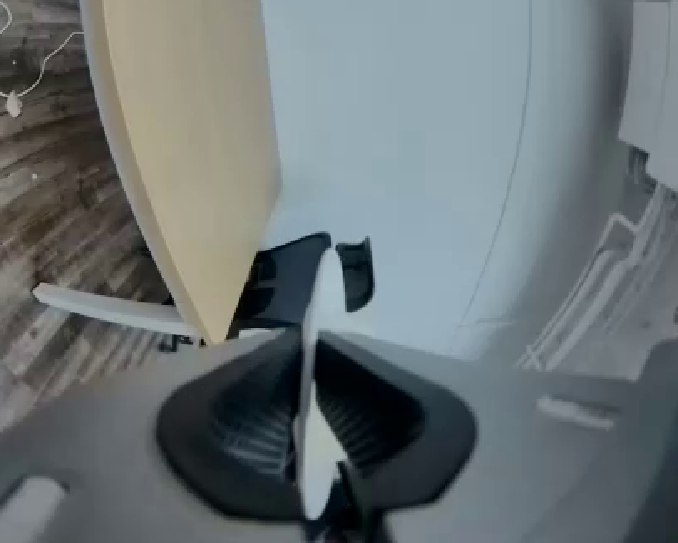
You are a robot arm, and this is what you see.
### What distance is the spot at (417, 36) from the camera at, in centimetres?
81.1 centimetres, roughly.

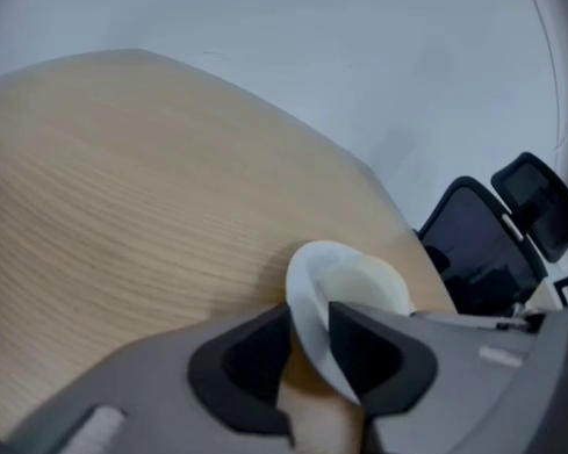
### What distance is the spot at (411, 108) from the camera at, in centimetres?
45.7 centimetres, roughly.

